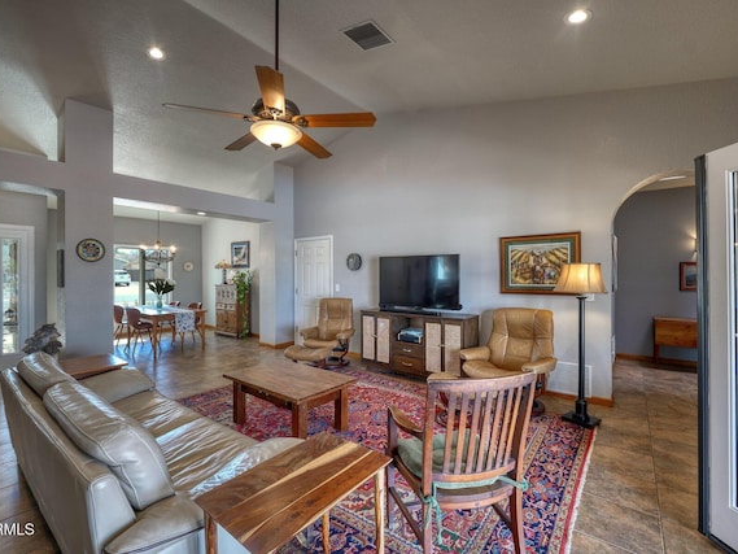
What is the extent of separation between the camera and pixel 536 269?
4.00 metres

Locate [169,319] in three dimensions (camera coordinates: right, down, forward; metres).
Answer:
(-3.49, 0.75, 5.80)

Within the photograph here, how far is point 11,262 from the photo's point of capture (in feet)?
15.5

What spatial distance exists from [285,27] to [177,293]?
24.4ft

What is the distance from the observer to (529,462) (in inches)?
100

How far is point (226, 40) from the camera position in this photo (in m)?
3.24

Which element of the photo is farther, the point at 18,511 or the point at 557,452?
the point at 557,452

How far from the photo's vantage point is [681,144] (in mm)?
3334

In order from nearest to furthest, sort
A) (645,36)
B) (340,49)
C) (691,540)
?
(691,540) < (645,36) < (340,49)

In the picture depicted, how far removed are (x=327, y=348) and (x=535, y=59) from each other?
12.4 feet

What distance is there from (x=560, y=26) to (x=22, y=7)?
409 cm

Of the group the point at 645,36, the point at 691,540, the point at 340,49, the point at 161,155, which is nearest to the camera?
the point at 691,540

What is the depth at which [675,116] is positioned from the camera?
3.34m

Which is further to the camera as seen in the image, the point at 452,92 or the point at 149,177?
the point at 149,177

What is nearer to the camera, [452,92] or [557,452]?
[557,452]

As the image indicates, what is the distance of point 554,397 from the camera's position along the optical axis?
3.92 m

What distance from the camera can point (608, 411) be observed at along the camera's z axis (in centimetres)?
352

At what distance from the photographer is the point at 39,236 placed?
4986 mm

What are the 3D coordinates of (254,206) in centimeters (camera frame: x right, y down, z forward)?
(-197, -119, 576)

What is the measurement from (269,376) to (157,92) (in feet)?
11.2

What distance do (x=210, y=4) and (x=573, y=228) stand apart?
410cm

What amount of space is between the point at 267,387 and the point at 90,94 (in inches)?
147

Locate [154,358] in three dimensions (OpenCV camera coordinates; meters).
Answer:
(-3.49, 1.33, 5.40)
